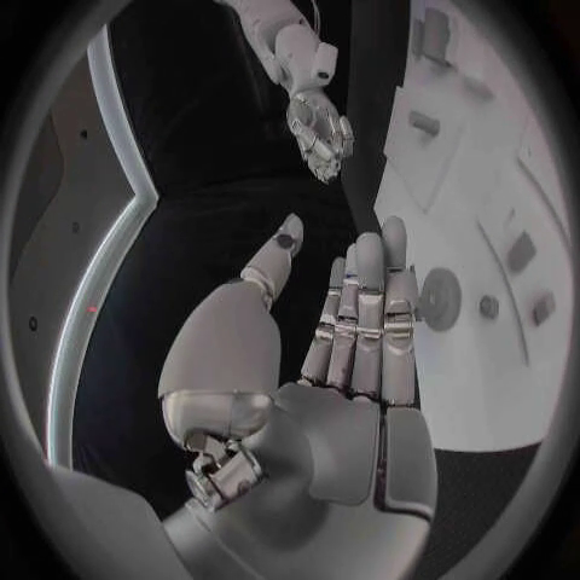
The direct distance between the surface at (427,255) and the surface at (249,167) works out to 138.9 centimeters.
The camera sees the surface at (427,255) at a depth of 18.0 centimeters.
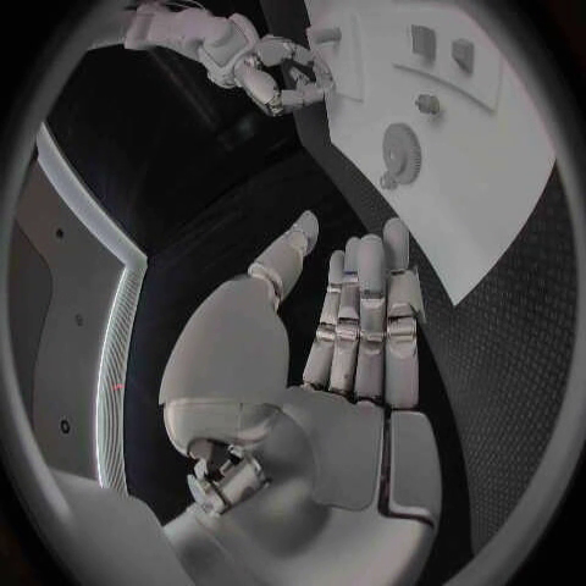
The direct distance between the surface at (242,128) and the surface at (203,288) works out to 95.0 centimeters.
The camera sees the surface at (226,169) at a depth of 112.7 centimeters.
